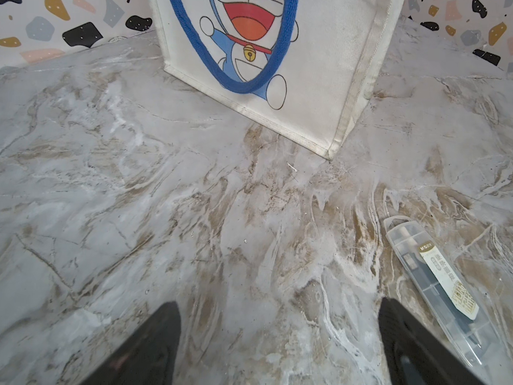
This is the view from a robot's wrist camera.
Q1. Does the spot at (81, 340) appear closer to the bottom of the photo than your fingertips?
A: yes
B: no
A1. A

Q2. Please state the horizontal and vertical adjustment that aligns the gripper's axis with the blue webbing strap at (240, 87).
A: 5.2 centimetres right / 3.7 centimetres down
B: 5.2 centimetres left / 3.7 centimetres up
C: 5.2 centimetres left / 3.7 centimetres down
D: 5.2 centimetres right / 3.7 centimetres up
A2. B

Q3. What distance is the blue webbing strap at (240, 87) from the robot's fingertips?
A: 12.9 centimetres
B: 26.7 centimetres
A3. B

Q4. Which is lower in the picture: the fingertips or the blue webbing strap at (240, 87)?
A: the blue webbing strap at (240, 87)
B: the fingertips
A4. B

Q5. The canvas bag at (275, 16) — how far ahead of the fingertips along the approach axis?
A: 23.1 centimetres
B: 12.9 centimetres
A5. A

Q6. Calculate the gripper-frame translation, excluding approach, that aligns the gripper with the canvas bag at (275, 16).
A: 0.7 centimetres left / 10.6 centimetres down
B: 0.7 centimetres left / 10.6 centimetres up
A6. B

